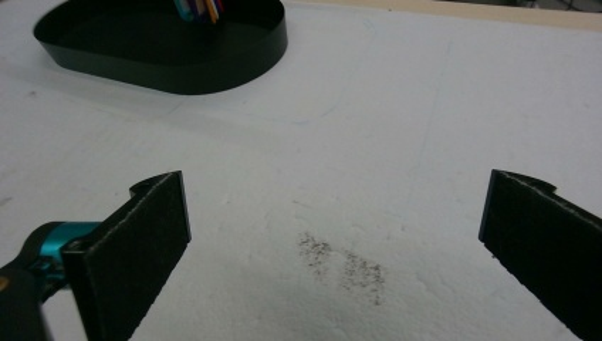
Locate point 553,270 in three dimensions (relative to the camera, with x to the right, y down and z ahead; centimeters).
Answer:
(5.8, 2.3, 7.0)

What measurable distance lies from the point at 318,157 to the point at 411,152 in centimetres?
6.3

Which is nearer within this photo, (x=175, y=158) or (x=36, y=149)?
(x=175, y=158)

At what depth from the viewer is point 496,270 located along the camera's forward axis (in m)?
0.157

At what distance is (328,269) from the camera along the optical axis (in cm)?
16.6

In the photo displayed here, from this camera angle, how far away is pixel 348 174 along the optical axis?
0.205 meters

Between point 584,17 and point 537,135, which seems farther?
point 584,17

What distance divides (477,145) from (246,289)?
0.176 metres

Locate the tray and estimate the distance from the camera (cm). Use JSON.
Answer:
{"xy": [176, 76], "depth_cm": 26.4}

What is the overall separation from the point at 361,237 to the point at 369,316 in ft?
0.137

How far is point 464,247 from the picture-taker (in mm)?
166

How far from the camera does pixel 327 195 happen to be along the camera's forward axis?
0.196 m

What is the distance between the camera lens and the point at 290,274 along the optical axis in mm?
166

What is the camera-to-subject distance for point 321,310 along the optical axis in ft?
0.503

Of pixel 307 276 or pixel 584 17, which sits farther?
pixel 584 17

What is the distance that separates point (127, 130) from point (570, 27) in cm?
40.9

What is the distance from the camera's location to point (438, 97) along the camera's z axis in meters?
0.244

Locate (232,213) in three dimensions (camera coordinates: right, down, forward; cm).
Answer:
(-4.3, 2.8, 19.5)
